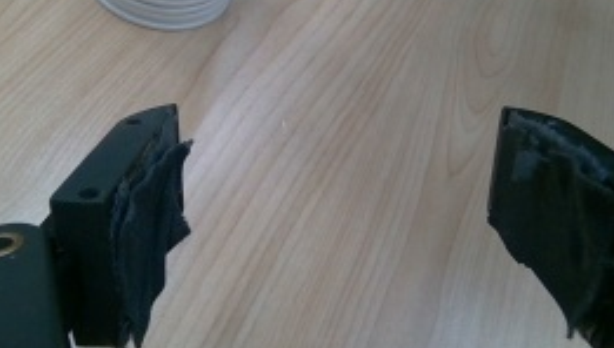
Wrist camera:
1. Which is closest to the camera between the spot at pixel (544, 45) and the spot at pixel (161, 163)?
spot at pixel (161, 163)
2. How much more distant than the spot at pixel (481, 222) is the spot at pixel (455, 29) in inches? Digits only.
2.4
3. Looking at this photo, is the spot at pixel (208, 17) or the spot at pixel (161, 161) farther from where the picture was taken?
spot at pixel (208, 17)
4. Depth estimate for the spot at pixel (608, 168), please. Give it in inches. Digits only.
3.1
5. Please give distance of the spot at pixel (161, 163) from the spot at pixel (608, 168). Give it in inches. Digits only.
2.8
